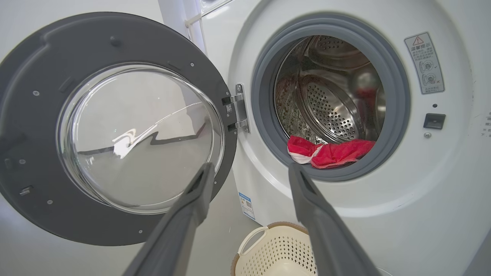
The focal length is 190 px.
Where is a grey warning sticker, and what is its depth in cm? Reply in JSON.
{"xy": [425, 63], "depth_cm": 23.6}
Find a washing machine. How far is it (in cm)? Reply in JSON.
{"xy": [384, 214], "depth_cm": 33.2}
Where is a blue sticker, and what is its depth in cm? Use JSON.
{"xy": [246, 204], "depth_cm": 69.3}
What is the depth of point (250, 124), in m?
0.53
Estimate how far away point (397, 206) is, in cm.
31.3
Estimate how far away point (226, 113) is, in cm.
49.9
